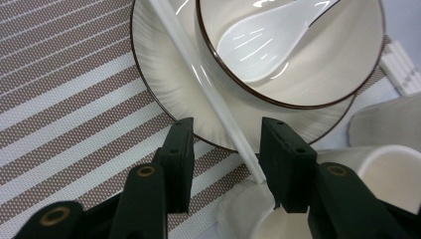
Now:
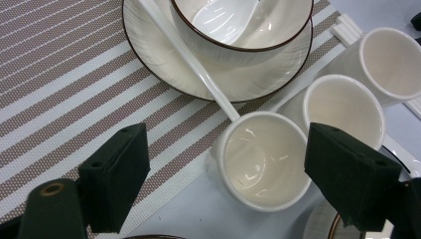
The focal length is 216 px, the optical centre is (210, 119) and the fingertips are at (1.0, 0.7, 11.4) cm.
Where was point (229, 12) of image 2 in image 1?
[268, 36]
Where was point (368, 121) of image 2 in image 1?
out of view
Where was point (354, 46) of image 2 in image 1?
[415, 100]
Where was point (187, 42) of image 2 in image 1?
[207, 67]
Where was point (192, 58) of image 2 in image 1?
[211, 88]
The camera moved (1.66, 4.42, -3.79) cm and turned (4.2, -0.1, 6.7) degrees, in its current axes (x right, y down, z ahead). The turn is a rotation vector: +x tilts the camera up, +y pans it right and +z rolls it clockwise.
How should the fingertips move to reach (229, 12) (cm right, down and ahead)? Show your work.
In image 1: (268, 36)
Lens distortion: small
Corrected for the turn = (268, 36) rotated by (-4.2, 0.1, -6.7) degrees = (258, 48)
Shift in y = 48 - 12 = 36 px
Pixels from centre = 48 - 119 = -71 px
Depth = (focal length * move down - pixels from centre * move ahead) / shift = (216 * 4.42 - (-71) * (-3.79)) / 36 = (954.72 - 269.09) / 36 = 685.63 / 36 = 19.0 cm
Right of the camera = (x - centre x) * depth / focal length = (229 - 210) * 19.0 / 216 = 1.7 cm
Down from the camera = (y - centre y) * depth / focal length = (12 - 119) * 19.0 / 216 = -9.4 cm
From the fingertips = (right, down, depth) - fingertips = (1.7, -9.4, 19.0) - (1.0, 0.7, 11.4) = (0.7, -10.1, 7.6) cm
Is that point where the fingertips would close? no
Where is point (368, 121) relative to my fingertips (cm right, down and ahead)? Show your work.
In image 1: out of view, so can't triangulate
Depth by eye ~ 16.0 cm
Right of the camera = (x - centre x) * depth / focal length = (368 - 210) * 16.0 / 216 = 11.7 cm
Down from the camera = (y - centre y) * depth / focal length = (121 - 119) * 16.0 / 216 = 0.1 cm
From the fingertips = (right, down, depth) - fingertips = (11.7, 0.1, 16.0) - (1.0, 0.7, 11.4) = (10.7, -0.6, 4.6) cm
Is that point where the fingertips would close? no
